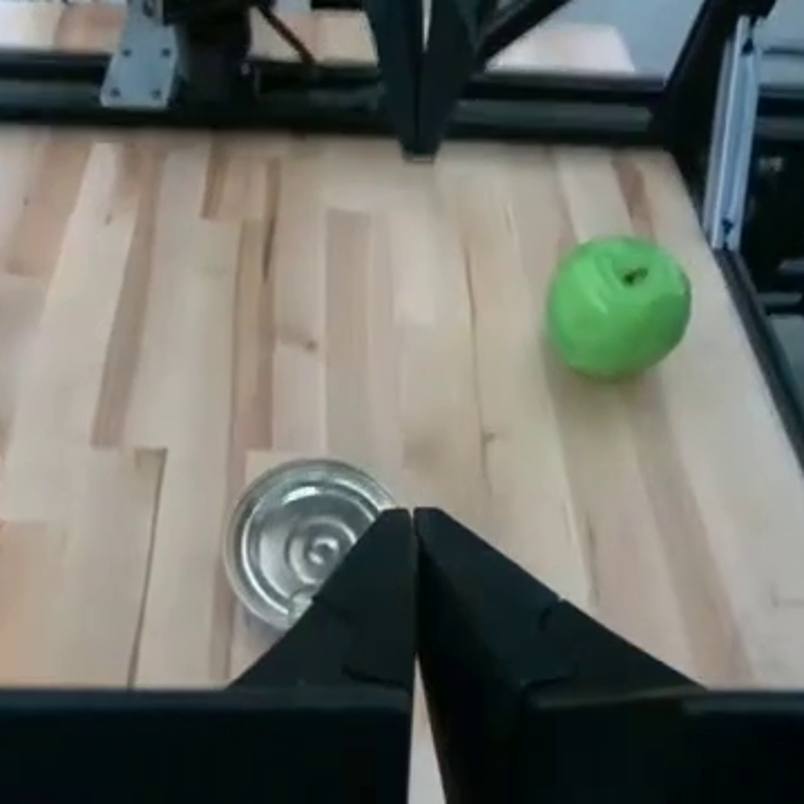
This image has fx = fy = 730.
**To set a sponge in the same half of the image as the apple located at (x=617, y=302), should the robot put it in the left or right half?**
Right.

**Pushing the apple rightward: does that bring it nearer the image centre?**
No.

